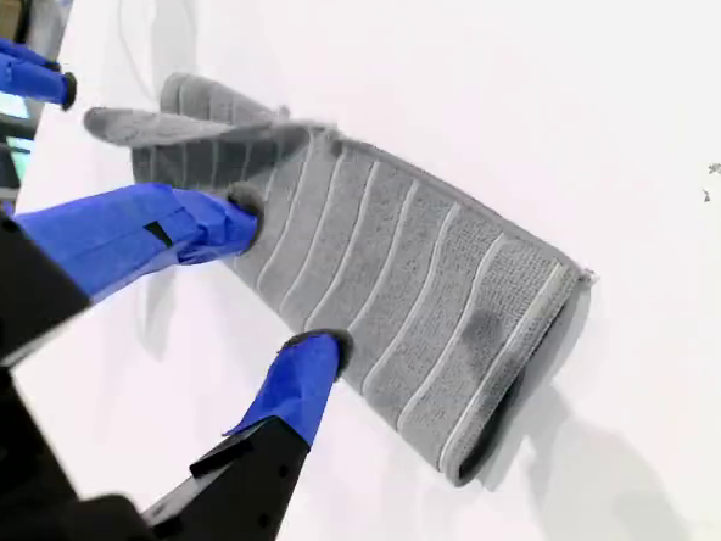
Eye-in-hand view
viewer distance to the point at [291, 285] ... 29.9 centimetres
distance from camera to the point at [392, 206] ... 25.8 centimetres
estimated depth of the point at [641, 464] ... 19.3 centimetres
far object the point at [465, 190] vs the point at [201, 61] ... the point at [201, 61]
